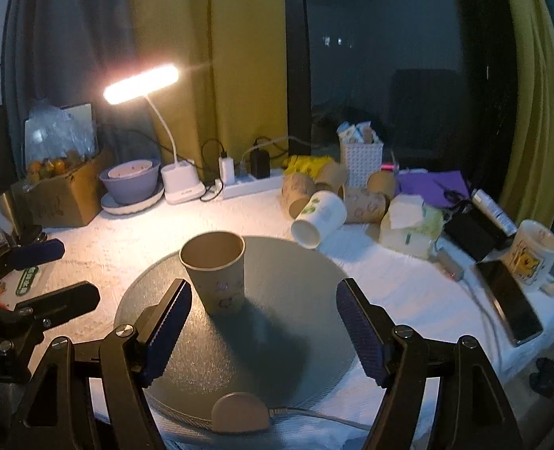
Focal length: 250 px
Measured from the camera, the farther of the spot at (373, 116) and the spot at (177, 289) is the spot at (373, 116).
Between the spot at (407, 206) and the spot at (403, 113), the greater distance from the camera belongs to the spot at (403, 113).
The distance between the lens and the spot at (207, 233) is 277 millimetres.
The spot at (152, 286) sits 313 millimetres from the camera.
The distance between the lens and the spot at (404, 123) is 748 millimetres.
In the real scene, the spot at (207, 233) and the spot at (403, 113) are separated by 803 millimetres, point to point.
